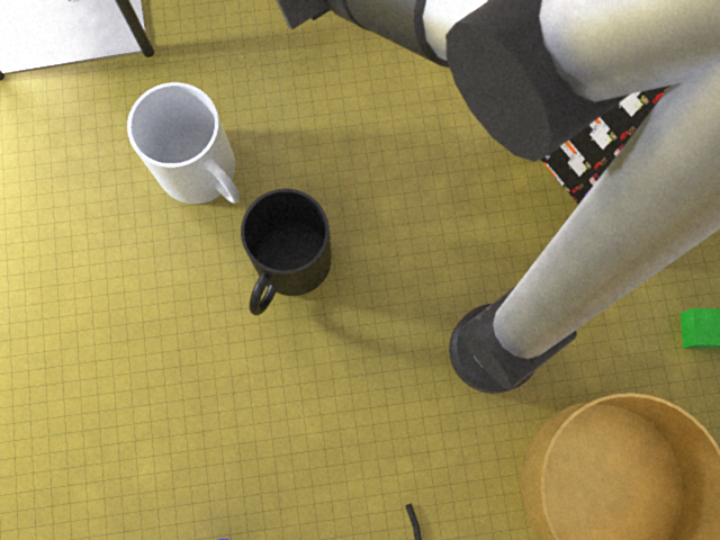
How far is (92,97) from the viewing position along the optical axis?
0.853 m

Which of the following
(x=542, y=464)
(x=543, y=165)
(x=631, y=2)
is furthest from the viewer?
(x=543, y=165)

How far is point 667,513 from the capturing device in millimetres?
760

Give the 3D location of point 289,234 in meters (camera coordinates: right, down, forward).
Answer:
(-0.075, -0.038, 0.817)

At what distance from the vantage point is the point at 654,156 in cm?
28.0

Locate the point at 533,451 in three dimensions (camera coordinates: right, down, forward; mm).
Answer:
(167, 174, 736)

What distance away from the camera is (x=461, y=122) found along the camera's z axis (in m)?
0.852

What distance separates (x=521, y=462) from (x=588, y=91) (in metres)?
0.554

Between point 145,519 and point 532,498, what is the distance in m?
0.375

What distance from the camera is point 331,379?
2.586 feet

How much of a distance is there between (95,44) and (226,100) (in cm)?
16.2

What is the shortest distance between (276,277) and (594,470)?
372 mm

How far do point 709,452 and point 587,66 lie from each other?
54.3cm

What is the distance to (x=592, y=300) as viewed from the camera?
42.9 centimetres

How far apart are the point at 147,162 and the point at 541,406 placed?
1.505 feet

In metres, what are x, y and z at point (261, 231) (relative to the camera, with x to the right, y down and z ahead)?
(-0.101, -0.040, 0.791)

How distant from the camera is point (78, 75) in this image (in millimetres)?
858

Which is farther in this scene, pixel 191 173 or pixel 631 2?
pixel 191 173

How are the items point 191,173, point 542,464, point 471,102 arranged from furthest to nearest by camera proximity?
point 191,173
point 542,464
point 471,102

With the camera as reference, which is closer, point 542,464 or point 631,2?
point 631,2

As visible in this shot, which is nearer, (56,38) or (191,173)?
(191,173)

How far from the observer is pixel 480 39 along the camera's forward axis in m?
0.303

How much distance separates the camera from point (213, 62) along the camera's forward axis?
86.4 cm
